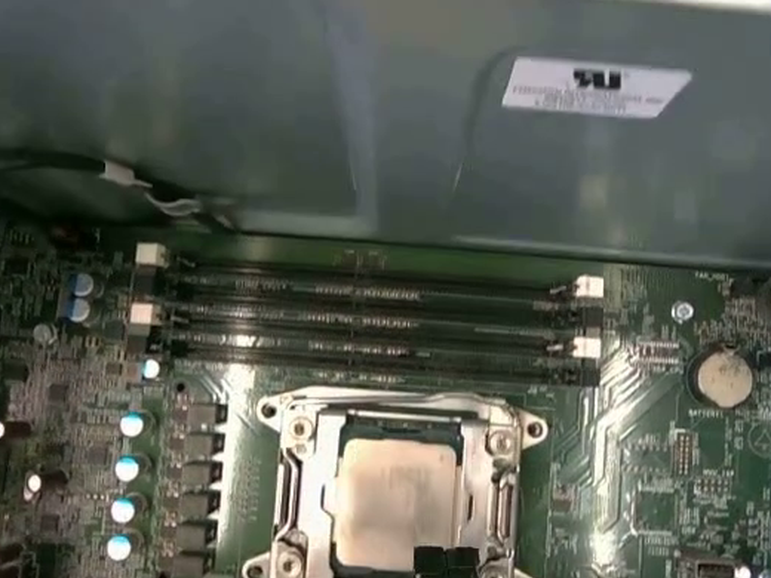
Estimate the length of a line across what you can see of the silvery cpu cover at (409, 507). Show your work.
True size ≈ 8.3 cm
Endpoints: (276, 500), (517, 513)
Size in the image = √((517 - 276)² + (513 - 500)²) = 241 px
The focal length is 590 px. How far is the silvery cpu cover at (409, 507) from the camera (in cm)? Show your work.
Distance from the camera = focal length · true size / size in the image = 590 · 8.3 / 241 = 20.3 cm
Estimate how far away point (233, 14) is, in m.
0.092
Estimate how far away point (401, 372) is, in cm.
20.8
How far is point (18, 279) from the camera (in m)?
0.208
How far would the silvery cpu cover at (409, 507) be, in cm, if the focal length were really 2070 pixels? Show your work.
Distance from the camera = focal length · true size / size in the image = 2070 · 8.3 / 241 = 71.3 cm
